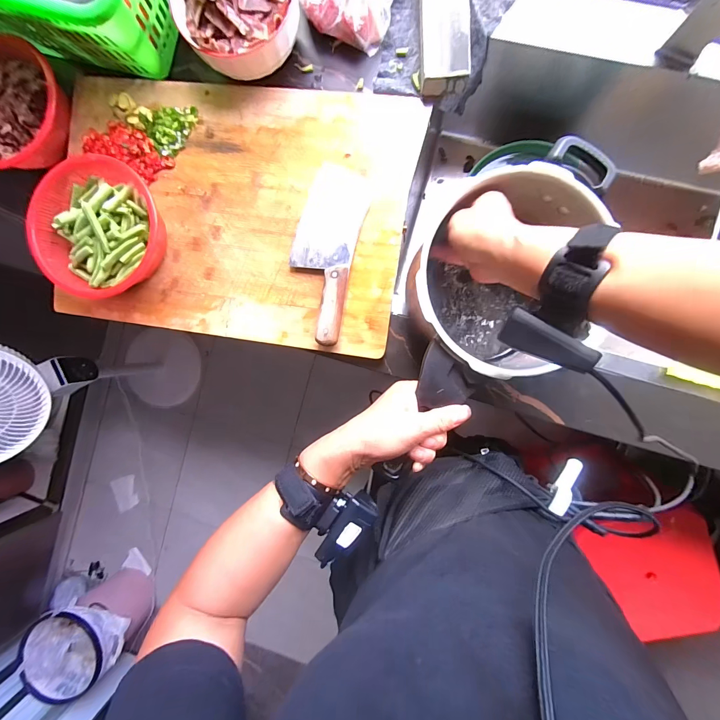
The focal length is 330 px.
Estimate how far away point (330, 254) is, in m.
0.421
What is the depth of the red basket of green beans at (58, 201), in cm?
44.4
